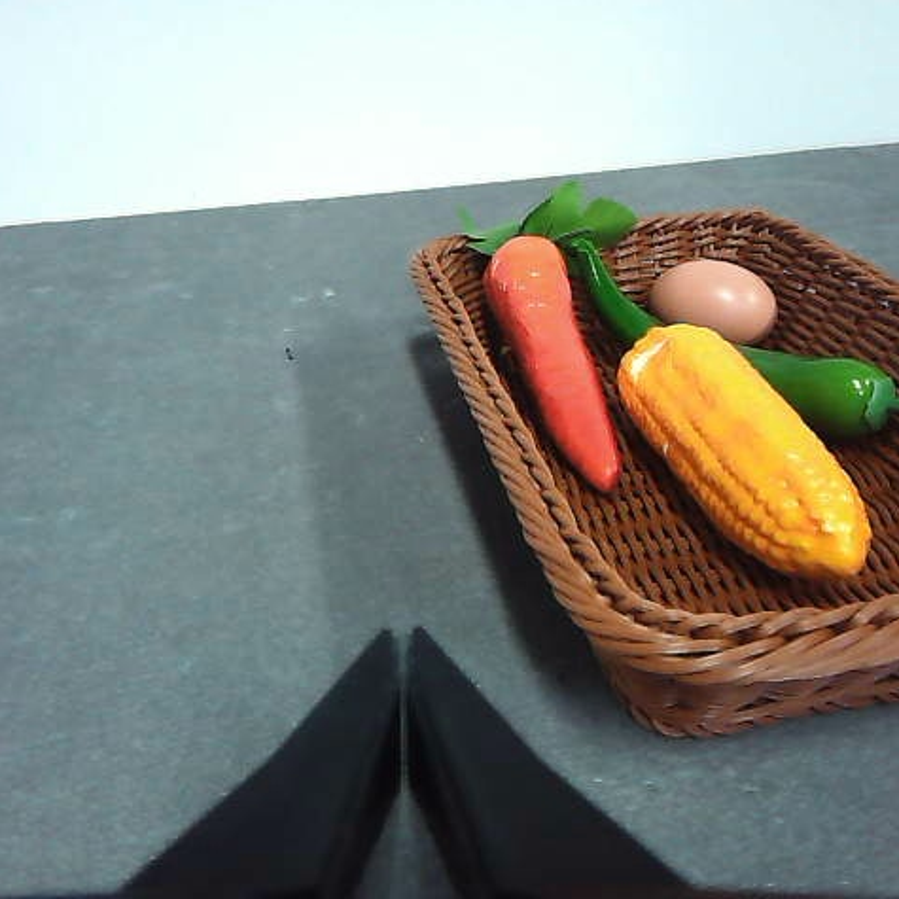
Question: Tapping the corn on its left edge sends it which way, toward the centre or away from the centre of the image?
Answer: Away from the centre

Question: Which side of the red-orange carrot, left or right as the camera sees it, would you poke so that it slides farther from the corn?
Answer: Right

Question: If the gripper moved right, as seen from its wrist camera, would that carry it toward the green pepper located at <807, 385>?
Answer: Yes

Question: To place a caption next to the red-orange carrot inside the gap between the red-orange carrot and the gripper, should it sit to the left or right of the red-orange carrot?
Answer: Left

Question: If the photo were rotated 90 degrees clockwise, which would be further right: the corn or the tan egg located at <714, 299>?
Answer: The tan egg

